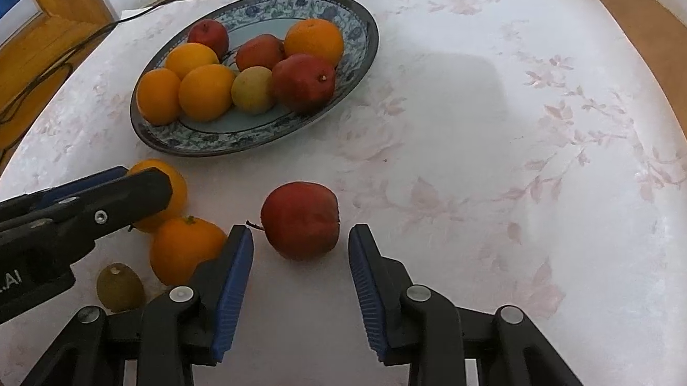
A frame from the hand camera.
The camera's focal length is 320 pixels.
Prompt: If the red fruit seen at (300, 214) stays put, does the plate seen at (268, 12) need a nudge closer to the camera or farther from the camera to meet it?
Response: closer

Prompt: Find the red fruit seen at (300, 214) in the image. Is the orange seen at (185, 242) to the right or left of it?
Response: left

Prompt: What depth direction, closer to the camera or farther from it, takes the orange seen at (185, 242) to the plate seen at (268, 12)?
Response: farther

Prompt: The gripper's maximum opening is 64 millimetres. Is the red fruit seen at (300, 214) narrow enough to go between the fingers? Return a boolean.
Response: true

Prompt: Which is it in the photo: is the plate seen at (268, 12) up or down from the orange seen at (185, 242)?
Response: up

